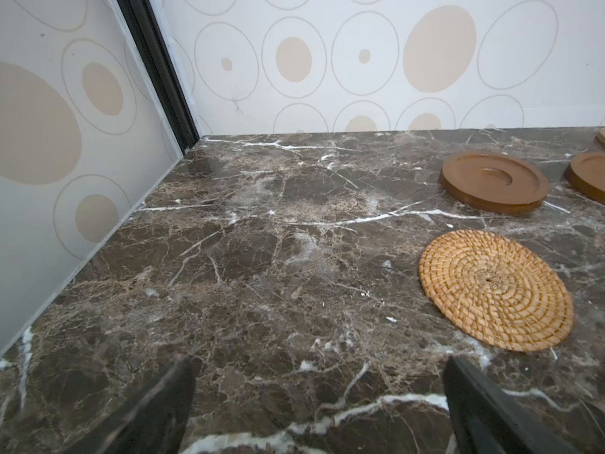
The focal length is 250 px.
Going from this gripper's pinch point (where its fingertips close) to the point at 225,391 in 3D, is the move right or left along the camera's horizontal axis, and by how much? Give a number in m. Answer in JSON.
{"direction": "left", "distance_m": 0.055}

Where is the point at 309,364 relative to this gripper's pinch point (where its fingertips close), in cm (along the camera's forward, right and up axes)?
(7.8, -0.1, -3.6)

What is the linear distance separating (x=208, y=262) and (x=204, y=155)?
0.220 metres

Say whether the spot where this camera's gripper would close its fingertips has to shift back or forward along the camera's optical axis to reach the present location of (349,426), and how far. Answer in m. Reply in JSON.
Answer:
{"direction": "forward", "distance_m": 0.051}

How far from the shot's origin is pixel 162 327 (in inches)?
8.09

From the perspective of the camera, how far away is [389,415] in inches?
5.74

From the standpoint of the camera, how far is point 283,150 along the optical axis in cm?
39.7

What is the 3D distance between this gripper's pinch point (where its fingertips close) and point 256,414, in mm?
89

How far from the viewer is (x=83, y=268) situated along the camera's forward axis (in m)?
0.263

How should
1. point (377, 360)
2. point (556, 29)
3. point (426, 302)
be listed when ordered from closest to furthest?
point (377, 360)
point (426, 302)
point (556, 29)

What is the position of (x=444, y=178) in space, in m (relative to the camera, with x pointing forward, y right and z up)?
(0.289, 0.168, 0.054)

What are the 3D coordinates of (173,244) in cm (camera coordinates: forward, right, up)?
(27.2, -13.1, -1.6)

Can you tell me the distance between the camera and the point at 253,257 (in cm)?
24.6

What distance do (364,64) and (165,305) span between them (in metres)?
0.410

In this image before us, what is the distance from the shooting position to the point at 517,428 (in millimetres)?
59

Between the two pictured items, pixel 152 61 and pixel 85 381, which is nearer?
pixel 85 381

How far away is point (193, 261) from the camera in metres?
0.251

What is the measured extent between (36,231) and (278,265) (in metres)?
0.256

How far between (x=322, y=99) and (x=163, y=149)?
28.9 centimetres

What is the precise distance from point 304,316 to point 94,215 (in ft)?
1.019

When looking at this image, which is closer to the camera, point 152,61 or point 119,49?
point 119,49

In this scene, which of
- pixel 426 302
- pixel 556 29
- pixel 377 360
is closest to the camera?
pixel 377 360

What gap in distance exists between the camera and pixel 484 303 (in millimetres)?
181

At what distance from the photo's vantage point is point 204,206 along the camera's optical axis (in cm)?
31.4

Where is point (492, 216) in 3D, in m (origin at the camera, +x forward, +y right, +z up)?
(0.249, 0.196, 0.011)

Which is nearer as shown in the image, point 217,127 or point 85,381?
point 85,381

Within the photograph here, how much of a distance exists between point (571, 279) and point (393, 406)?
0.178 m
